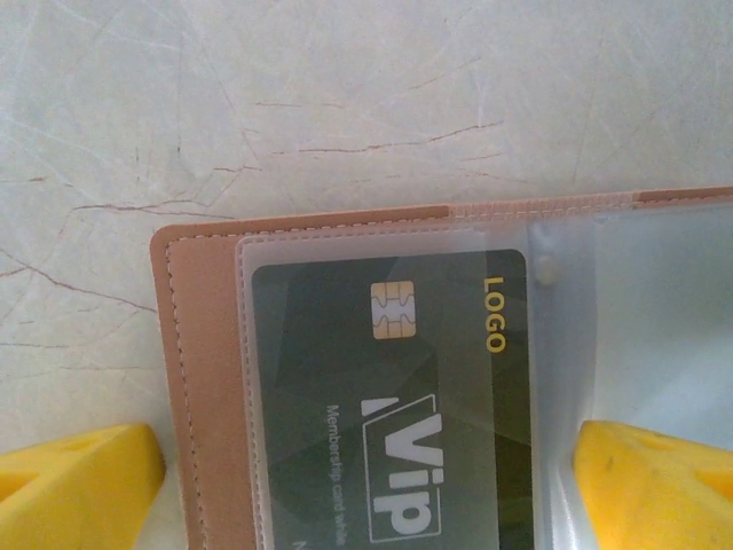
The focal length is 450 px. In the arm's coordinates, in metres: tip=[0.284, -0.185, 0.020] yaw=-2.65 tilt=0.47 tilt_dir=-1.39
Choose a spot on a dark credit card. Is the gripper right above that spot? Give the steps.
Dark credit card: pixel (389, 390)
Where the gripper would land: (363, 446)
Error right in the picture ≈ 0.004 m
Error up in the picture ≈ 0.012 m
Picture right, in the arm's axes = (cos(yaw), sin(yaw)) = (cos(-2.65), sin(-2.65)) = (-0.882, -0.472)
Picture up, in the arm's axes = (-sin(yaw), cos(yaw)) = (0.472, -0.882)
Move = error right · picture right + error up · picture up = 0.004 · (-0.882, -0.472) + 0.012 · (0.472, -0.882) = (0.002, -0.012) m
New position = tip + move = (0.284, -0.185) + (0.002, -0.012) = (0.286, -0.197) m
Distance to move = √(0.002² + (-0.012)²) = 0.012 m
Lined up (within 0.02 m)? 0.012 < 0.02, so yes
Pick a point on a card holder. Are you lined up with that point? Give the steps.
Card holder: pixel (201, 378)
Where the gripper would land: (363, 446)
Error right in the picture ≈ -0.033 m
Error up in the picture ≈ 0.014 m
Picture right, in the arm's axes = (cos(yaw), sin(yaw)) = (cos(-2.65), sin(-2.65)) = (-0.882, -0.472)
Picture up, in the arm's axes = (-sin(yaw), cos(yaw)) = (0.472, -0.882)
Move = error right · picture right + error up · picture up = -0.033 · (-0.882, -0.472) + 0.014 · (0.472, -0.882) = (0.036, 0.003) m
New position = tip + move = (0.284, -0.185) + (0.036, 0.003) = (0.320, -0.182) m
Distance to move = √(0.036² + 0.003²) = 0.036 m
Lined up (within 0.02 m)? 0.036 ≥ 0.02, so no
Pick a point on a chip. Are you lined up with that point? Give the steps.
Chip: pixel (393, 312)
Where the gripper would land: (363, 446)
Error right in the picture ≈ 0.005 m
Error up in the picture ≈ 0.028 m
Picture right, in the arm's axes = (cos(yaw), sin(yaw)) = (cos(-2.65), sin(-2.65)) = (-0.882, -0.472)
Picture up, in the arm's axes = (-sin(yaw), cos(yaw)) = (0.472, -0.882)
Move = error right · picture right + error up · picture up = 0.005 · (-0.882, -0.472) + 0.028 · (0.472, -0.882) = (0.009, -0.027) m
New position = tip + move = (0.284, -0.185) + (0.009, -0.027) = (0.293, -0.212) m
Distance to move = √(0.009² + (-0.027)²) = 0.028 m
Lined up (within 0.02 m)? 0.028 ≥ 0.02, so no
